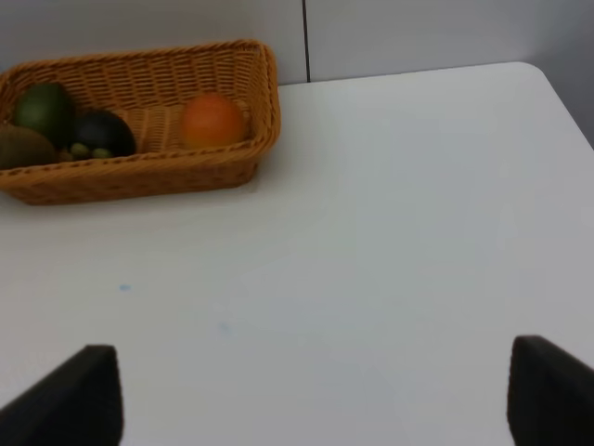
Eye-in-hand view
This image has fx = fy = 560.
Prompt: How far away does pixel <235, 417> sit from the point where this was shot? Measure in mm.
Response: About 390 millimeters

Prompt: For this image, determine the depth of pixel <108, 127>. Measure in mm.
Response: About 541 millimeters

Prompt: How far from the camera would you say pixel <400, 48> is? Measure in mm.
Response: About 654 millimeters

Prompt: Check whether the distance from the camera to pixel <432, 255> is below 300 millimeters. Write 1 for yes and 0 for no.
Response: 0

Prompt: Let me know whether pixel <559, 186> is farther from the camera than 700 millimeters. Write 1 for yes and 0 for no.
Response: 0

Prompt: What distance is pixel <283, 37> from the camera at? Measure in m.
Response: About 0.633 meters

